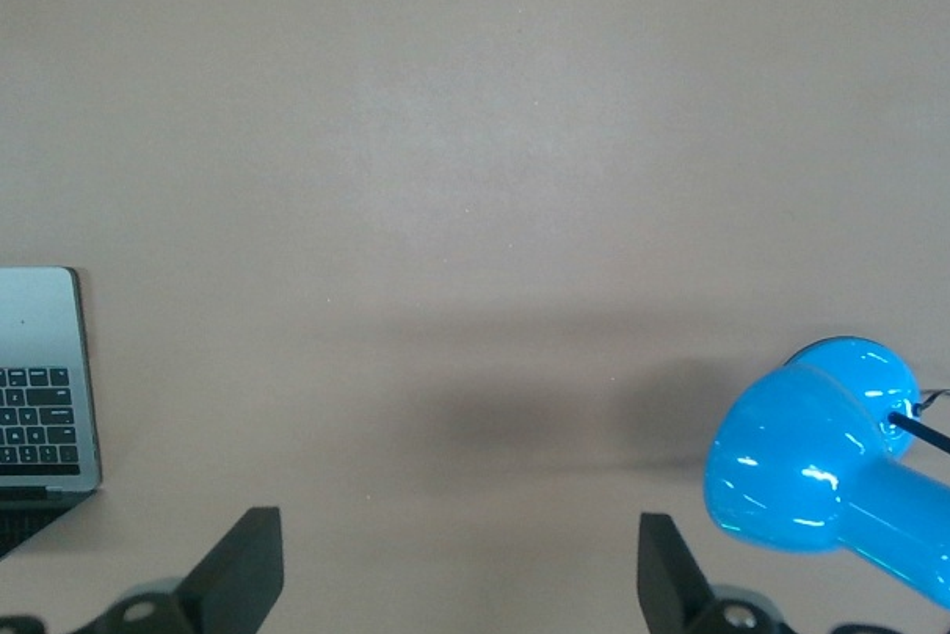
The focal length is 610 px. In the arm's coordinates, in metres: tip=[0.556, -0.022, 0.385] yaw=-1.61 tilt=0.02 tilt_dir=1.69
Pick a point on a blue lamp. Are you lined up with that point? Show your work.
Blue lamp: pixel (806, 474)
Where the gripper would land: (496, 319)
Error right in the image: about 0.171 m
Error up in the image: about -0.052 m
Image right, in the arm's axes = (cos(yaw), sin(yaw)) = (cos(-1.61), sin(-1.61)) = (-0.039, -0.999)
Image up, in the arm's axes = (-sin(yaw), cos(yaw)) = (0.999, -0.039)
Move = error right * image right + error up * image up = 0.171 * (-0.039, -0.999) + (-0.052) * (0.999, -0.039) = (-0.059, -0.169) m
Goal = tip + move = (0.556, -0.022) + (-0.059, -0.169) = (0.497, -0.191) m
Distance to move = sqrt((-0.059)^2 + (-0.169)^2) = 0.179 m
Lined up (within 0.02 m)? 0.179 >= 0.02, so no
